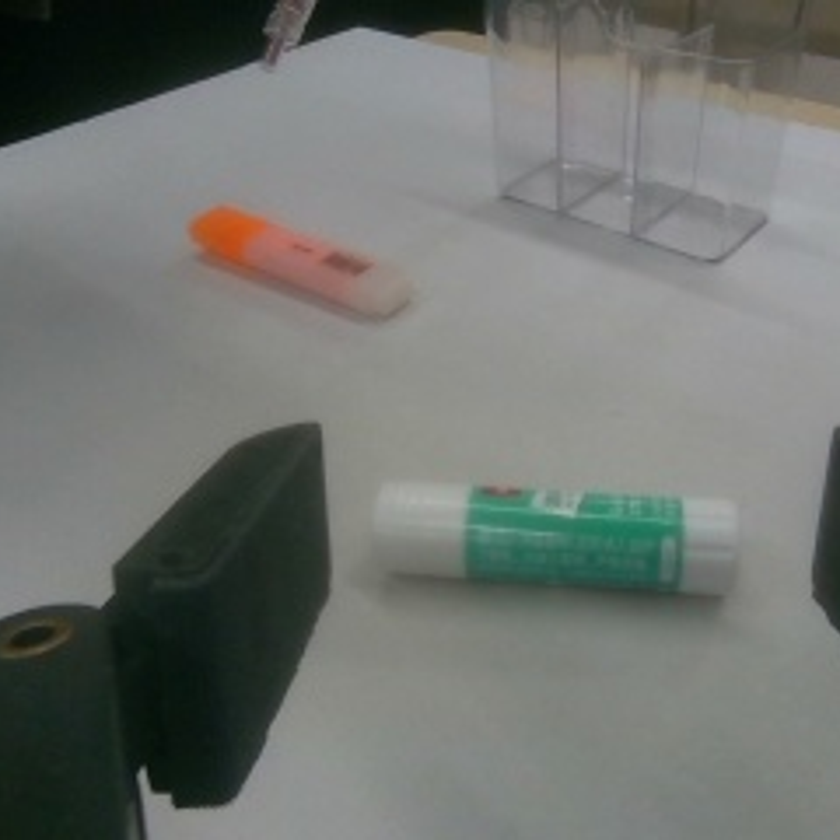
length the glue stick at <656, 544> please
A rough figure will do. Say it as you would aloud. nine centimetres
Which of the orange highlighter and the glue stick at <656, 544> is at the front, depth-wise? the glue stick
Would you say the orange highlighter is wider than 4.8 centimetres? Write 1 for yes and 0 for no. 0
